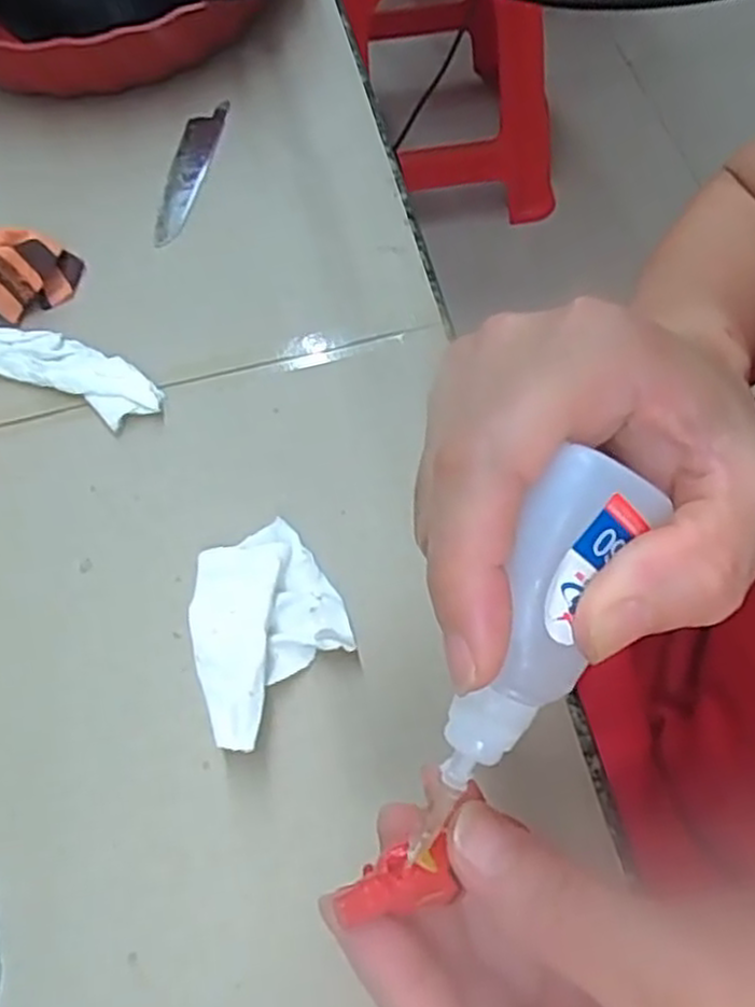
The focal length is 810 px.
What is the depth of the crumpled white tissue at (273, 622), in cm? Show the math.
Opposite edges: (199, 555), (258, 735)
Physical size ≈ 7.3 cm
Apparent size = √((258 - 199)² + (735 - 555)²) = 189 px
Depth = focal length × physical size / apparent size = 810 × 7.3 / 189 = 31.3 cm
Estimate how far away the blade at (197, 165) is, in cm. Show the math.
Opposite edges: (217, 106), (164, 246)
Physical size ≈ 8.3 cm
Apparent size = √((217 - 164)² + (246 - 106)²) = 150 px
Depth = focal length × physical size / apparent size = 810 × 8.3 / 150 = 44.8 cm
